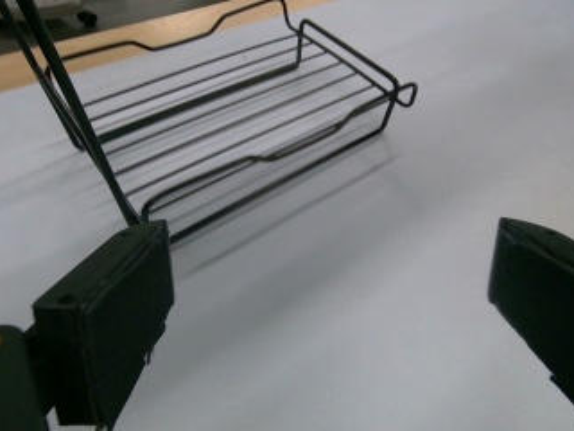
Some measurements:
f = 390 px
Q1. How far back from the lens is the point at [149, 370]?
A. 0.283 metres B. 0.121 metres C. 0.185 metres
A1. C

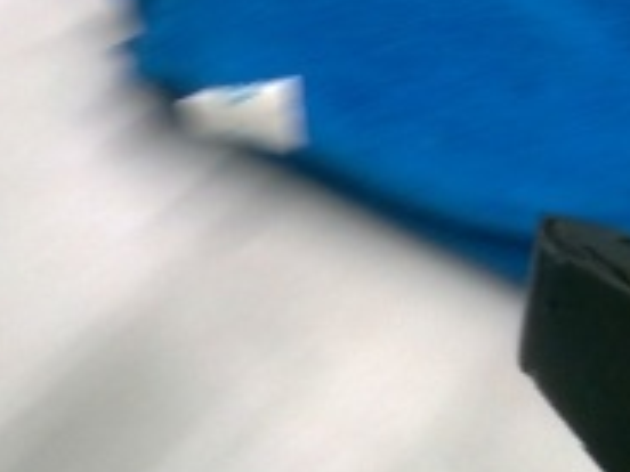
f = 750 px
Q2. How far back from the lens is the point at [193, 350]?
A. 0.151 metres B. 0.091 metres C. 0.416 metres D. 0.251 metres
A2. A

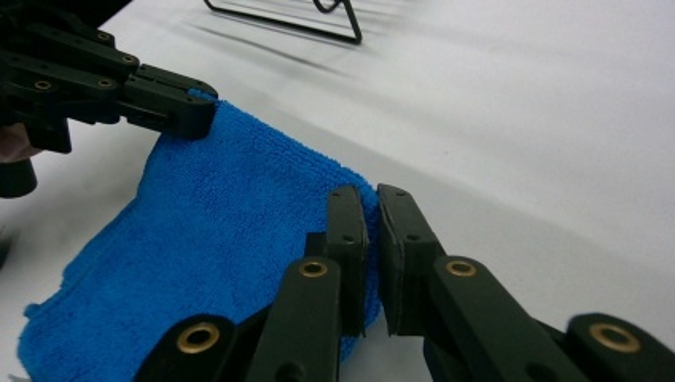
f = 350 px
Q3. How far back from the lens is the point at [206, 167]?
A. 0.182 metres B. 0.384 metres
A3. A

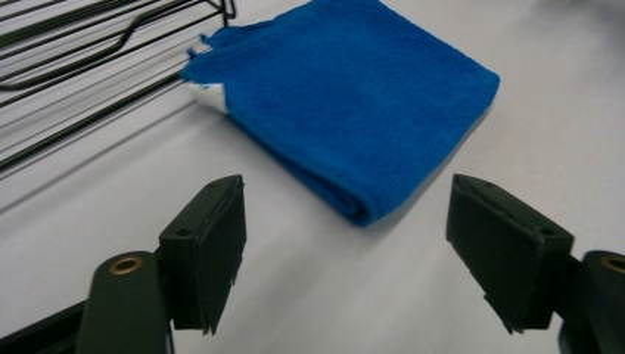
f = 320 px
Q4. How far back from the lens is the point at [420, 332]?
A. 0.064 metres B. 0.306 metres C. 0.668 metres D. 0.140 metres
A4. D

